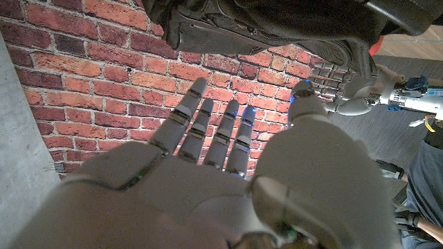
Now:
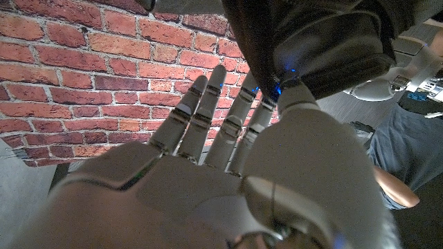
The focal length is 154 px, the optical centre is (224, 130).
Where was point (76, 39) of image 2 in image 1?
[122, 76]
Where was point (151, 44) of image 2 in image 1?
[176, 80]
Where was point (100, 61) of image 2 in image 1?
[135, 93]
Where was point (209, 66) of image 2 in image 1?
[223, 99]
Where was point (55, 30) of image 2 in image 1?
[109, 70]
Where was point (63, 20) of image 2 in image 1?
[116, 63]
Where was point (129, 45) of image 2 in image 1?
[159, 80]
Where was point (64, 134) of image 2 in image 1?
[95, 153]
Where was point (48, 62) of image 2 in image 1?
[99, 93]
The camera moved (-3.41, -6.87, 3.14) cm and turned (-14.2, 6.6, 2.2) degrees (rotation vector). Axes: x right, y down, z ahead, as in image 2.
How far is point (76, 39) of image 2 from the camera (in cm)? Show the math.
In image 1: (122, 76)
Lens distortion: small, but non-square pixels can throw off triangulation
Estimated depth: about 50.4 cm
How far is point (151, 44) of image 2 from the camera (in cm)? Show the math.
In image 1: (176, 80)
Lens distortion: small, but non-square pixels can throw off triangulation
Estimated depth: about 58.1 cm
